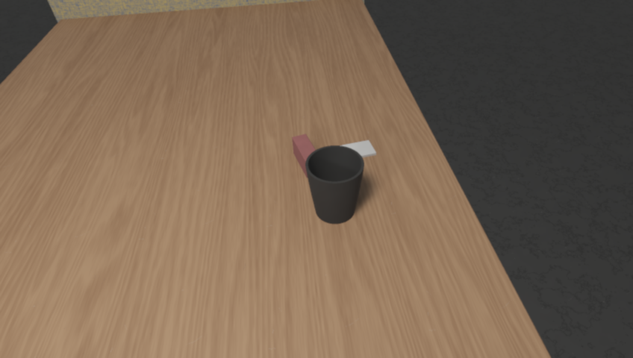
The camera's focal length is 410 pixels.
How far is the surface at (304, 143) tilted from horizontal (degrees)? approx. 0 deg
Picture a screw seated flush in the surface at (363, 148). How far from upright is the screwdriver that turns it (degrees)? approx. 0 deg
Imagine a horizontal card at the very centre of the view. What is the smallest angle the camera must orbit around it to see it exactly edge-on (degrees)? approx. 42 deg
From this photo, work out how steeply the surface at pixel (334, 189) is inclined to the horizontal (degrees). approx. 85 deg
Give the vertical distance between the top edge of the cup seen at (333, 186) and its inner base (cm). approx. 7.9cm
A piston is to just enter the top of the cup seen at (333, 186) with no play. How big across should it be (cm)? approx. 6.6cm
